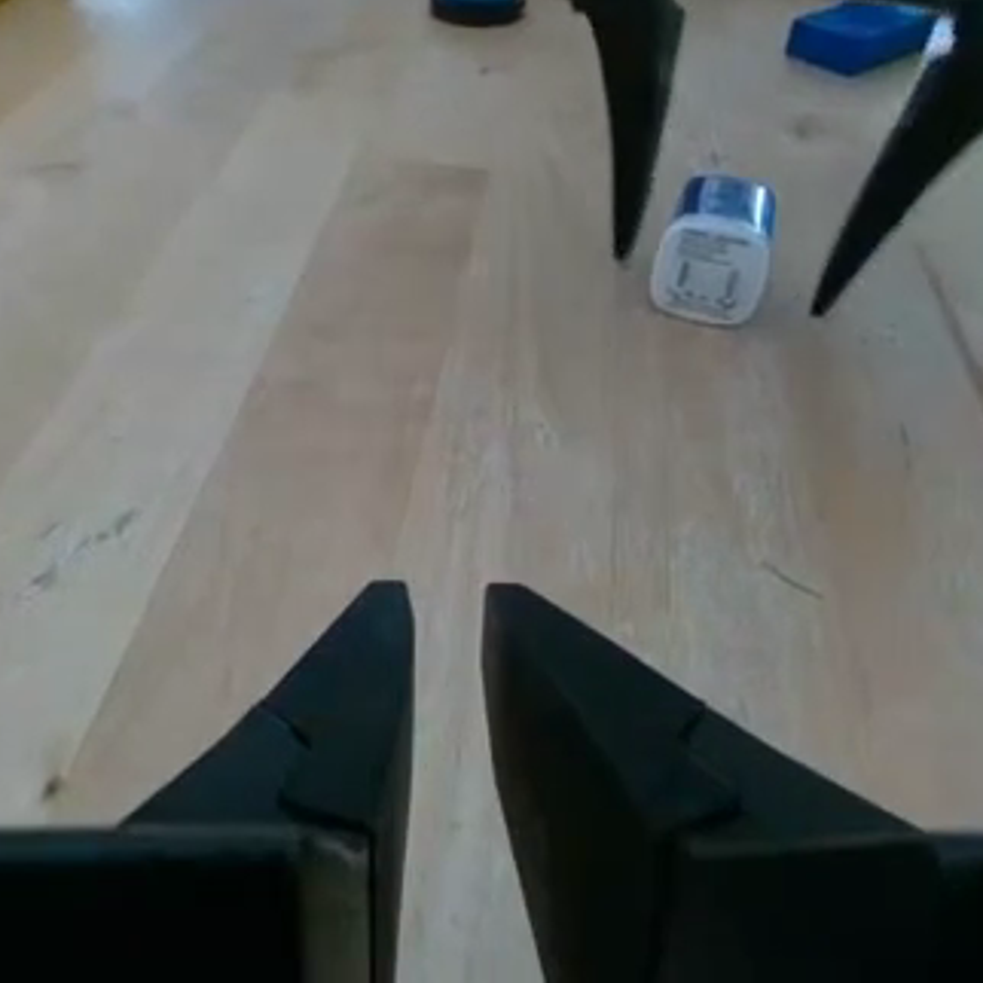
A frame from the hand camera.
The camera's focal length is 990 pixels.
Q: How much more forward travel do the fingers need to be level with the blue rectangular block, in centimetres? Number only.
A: 35.7
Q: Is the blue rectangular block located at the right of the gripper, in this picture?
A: yes
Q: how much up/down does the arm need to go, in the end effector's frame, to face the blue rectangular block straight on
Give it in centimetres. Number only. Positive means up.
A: 7.7
